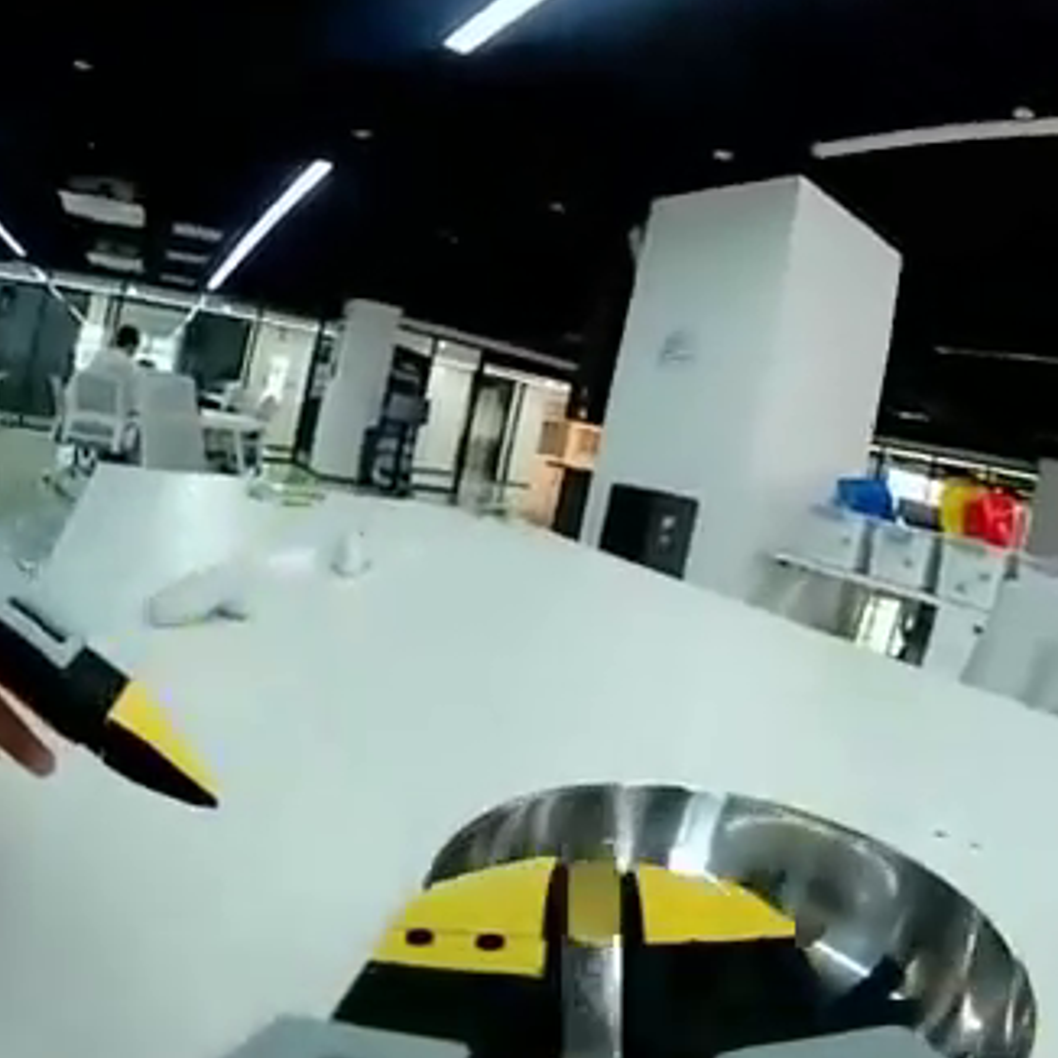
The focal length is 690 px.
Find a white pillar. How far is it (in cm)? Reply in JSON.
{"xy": [761, 319], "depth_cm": 288.0}
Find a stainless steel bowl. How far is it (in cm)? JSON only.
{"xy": [861, 903], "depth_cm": 21.6}
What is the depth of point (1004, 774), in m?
0.596
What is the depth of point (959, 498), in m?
2.250
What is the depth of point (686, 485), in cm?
308.8
